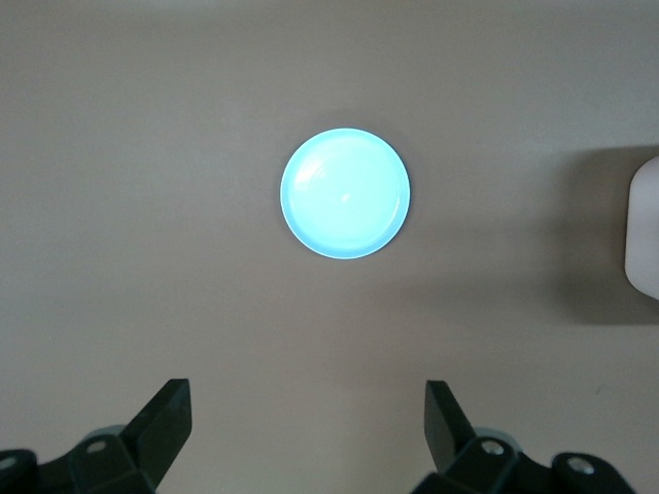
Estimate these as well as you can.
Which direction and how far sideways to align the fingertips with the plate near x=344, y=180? right by 2.6cm
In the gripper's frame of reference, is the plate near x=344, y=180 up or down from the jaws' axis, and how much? up by 12.8cm
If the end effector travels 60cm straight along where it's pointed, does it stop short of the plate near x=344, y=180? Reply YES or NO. NO
